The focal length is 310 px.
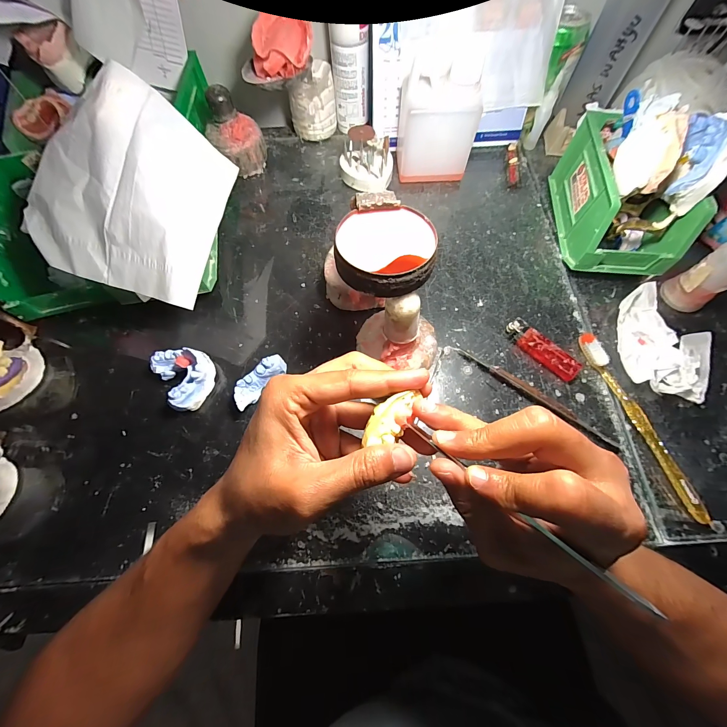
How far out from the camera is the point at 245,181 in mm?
441

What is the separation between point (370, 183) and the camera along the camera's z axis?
0.42 meters

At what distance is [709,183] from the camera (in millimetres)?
294

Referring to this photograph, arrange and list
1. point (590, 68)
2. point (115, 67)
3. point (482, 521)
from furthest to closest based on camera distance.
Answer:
point (590, 68) → point (115, 67) → point (482, 521)

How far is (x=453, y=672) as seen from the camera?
39.7 centimetres

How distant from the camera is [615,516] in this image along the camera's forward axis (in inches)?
5.12

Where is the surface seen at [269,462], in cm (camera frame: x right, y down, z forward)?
(-5.2, 5.5, 17.3)

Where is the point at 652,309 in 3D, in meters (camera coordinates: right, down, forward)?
(0.321, -0.060, 0.347)

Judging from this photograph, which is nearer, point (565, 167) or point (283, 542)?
point (283, 542)

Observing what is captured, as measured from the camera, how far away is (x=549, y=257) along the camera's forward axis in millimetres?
386

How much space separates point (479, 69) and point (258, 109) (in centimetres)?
33.0

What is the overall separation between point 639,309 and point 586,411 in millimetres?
141

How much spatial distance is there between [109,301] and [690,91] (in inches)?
28.95

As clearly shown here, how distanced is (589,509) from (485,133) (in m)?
0.51

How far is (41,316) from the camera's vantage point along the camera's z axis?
332 mm

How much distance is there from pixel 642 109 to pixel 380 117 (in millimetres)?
293

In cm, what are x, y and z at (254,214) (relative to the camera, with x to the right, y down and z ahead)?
(-14.7, -20.0, 41.9)

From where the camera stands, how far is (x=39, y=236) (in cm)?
29.0

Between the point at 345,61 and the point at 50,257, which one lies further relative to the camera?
the point at 345,61

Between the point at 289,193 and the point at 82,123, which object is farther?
the point at 289,193

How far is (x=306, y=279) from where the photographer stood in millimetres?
380

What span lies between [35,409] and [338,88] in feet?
1.80

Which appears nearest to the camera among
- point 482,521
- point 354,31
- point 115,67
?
point 482,521
